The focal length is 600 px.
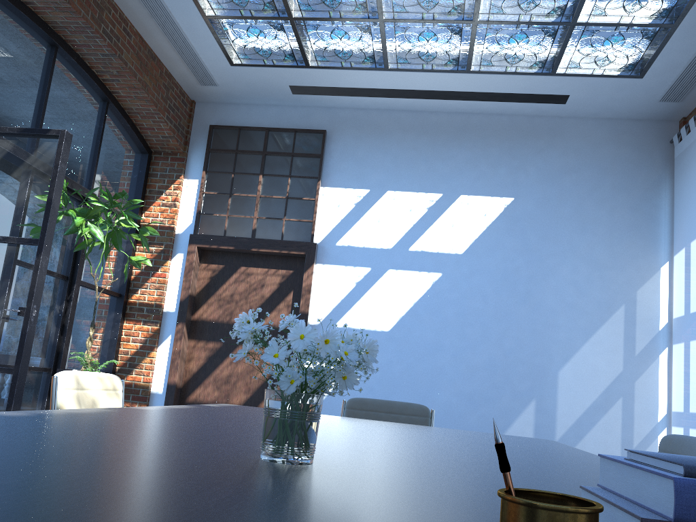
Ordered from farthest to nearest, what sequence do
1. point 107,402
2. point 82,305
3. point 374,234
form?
point 374,234 → point 82,305 → point 107,402

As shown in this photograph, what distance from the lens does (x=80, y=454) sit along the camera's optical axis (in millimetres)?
1020

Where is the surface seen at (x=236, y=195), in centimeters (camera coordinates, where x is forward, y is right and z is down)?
(657, -122, -98)

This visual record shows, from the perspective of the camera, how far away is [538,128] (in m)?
6.34

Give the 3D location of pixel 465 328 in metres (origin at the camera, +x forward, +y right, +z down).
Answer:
(6.06, 1.19, 0.44)

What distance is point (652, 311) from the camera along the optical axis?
587cm

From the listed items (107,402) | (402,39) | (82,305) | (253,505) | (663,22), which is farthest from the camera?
(82,305)

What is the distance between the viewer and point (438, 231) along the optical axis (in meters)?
6.27

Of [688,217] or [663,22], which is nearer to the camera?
[663,22]

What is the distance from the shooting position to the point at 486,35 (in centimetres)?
510

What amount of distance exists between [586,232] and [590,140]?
3.24 ft

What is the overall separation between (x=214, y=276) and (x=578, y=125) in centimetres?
417

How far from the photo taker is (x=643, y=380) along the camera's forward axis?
576 centimetres

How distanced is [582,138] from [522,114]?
668mm

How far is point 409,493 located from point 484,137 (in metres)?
5.91

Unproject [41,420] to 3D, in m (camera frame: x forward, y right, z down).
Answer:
(1.50, -0.76, 0.34)

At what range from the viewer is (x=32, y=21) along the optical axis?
4.68m

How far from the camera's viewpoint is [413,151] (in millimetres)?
6463

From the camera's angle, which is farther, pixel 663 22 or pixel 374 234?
pixel 374 234

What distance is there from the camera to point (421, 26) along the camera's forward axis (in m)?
5.06

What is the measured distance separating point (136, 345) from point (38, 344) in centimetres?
128

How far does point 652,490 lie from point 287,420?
680 mm
